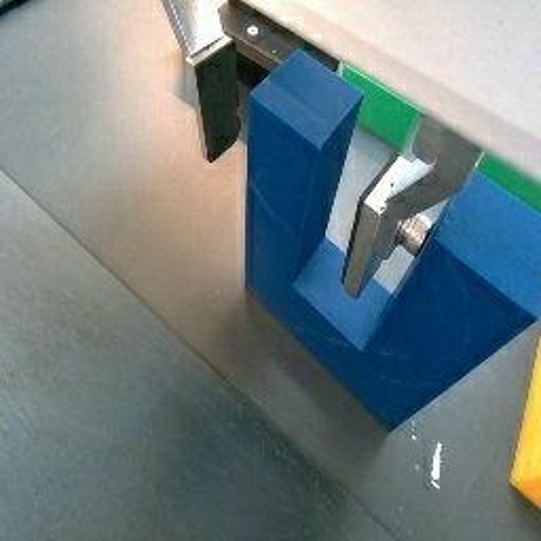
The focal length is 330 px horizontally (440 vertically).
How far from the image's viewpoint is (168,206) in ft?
0.717

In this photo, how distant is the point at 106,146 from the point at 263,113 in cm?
16.9

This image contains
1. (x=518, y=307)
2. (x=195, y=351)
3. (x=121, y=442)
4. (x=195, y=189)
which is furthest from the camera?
(x=195, y=189)

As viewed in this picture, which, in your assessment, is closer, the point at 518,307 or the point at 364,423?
the point at 518,307

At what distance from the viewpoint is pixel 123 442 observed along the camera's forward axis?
0.364 feet

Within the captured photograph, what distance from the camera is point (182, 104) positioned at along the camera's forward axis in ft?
0.853

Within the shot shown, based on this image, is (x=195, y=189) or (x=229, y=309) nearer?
(x=229, y=309)

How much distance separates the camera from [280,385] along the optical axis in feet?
0.573

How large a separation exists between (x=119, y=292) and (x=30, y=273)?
4.0 centimetres

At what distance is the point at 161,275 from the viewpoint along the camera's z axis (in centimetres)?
19.7

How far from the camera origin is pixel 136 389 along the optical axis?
0.430 feet

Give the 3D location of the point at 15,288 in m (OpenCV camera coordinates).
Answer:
(-0.106, 0.006, 0.139)

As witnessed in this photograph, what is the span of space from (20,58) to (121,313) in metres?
0.227

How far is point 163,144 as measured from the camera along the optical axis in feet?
0.792

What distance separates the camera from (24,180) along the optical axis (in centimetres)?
22.0

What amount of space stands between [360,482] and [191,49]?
0.539 feet

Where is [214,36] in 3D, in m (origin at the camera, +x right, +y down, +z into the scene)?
(-0.021, -0.072, 0.135)

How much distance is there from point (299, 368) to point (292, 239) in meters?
0.063

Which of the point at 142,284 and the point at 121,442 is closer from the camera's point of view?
the point at 121,442

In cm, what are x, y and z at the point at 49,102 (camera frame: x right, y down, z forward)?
(-16.6, -9.7, 25.3)

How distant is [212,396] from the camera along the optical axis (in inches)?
5.89

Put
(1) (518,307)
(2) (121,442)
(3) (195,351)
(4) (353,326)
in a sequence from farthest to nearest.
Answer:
(3) (195,351)
(4) (353,326)
(2) (121,442)
(1) (518,307)

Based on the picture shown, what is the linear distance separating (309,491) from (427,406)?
0.081 meters
